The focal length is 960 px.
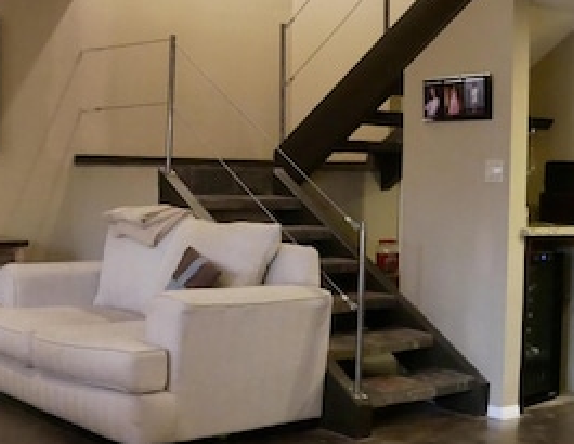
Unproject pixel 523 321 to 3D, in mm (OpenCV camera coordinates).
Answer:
(1197, 514, 5072)

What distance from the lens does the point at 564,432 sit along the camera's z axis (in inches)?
185

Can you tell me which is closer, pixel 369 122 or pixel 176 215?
pixel 176 215

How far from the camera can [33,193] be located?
248 inches

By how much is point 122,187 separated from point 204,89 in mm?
1609

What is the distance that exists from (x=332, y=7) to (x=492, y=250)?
118 inches

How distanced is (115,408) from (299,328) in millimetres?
936

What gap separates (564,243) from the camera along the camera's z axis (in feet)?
17.9

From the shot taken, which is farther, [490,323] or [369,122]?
[369,122]

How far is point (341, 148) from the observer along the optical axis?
617 centimetres

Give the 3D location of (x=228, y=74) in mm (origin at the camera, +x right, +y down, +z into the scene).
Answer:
(-453, -1117, 7310)

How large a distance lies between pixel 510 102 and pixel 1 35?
3.24 m

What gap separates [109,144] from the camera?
667 centimetres

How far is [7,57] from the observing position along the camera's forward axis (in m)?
6.13

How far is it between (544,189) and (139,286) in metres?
2.37

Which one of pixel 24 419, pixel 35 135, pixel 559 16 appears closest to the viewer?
pixel 24 419

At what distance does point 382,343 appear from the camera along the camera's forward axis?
492cm

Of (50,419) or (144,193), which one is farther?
(144,193)

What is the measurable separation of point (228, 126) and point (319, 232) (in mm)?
1952

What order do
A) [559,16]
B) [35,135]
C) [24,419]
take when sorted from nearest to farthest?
[24,419] < [559,16] < [35,135]

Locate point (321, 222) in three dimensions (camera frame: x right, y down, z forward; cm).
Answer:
(20, 0, 590)

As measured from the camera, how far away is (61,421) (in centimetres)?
440

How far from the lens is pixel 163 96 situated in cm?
700
